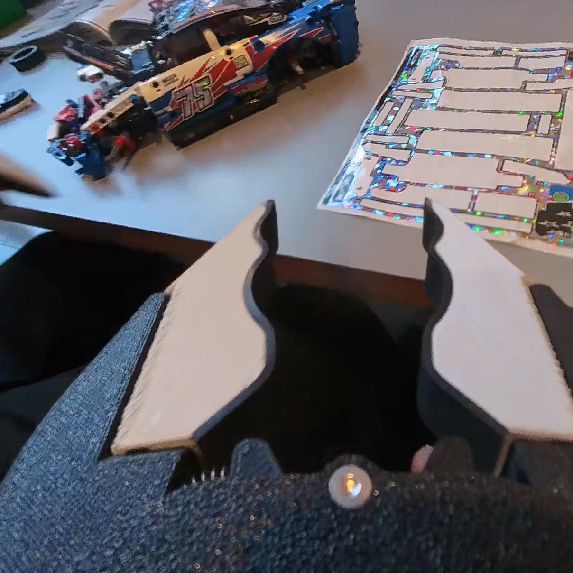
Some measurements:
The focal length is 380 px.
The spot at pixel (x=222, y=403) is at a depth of 7.2 cm.
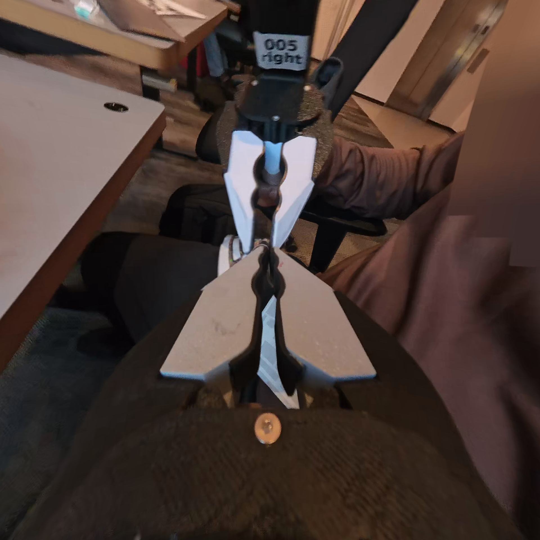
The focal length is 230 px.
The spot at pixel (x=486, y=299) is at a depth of 14.6 cm.
